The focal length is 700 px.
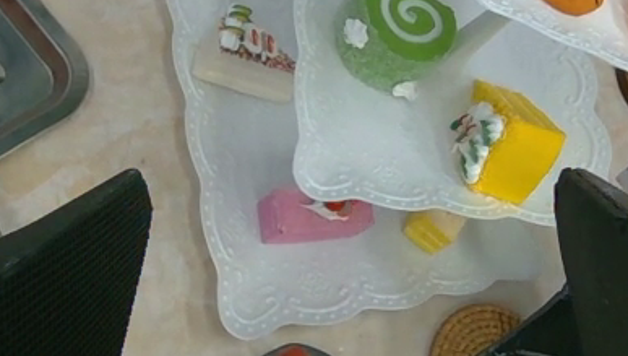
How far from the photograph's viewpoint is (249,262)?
1.436 ft

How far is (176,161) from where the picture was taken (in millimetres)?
447

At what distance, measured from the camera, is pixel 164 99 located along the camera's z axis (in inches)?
17.98

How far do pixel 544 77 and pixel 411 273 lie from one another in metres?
0.159

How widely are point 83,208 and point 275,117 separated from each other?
361mm

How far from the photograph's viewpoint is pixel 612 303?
11.9 centimetres

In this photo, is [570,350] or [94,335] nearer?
[94,335]

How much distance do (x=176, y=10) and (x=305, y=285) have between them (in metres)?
0.196

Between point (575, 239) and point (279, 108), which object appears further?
point (279, 108)

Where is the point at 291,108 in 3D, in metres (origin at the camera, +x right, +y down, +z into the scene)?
(-0.015, -0.049, 0.487)

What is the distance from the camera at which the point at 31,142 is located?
0.413 meters

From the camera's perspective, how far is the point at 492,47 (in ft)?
1.309

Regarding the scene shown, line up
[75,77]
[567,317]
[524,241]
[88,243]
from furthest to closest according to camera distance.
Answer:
[524,241] → [75,77] → [567,317] → [88,243]

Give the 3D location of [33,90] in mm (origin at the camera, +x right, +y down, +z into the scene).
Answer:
(-166, -53, 422)

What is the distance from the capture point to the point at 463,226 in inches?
19.03

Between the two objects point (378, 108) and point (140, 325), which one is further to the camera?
point (140, 325)

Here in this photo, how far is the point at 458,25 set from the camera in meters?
0.401

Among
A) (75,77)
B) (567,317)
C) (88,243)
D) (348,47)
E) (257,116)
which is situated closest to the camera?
(88,243)

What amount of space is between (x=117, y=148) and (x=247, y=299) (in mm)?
120

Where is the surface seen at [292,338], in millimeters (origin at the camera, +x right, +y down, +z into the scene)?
(-12, 96, 440)

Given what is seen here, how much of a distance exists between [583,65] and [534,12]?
18.4 cm

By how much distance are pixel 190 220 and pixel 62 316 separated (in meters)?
0.331

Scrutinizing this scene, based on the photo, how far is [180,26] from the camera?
457mm
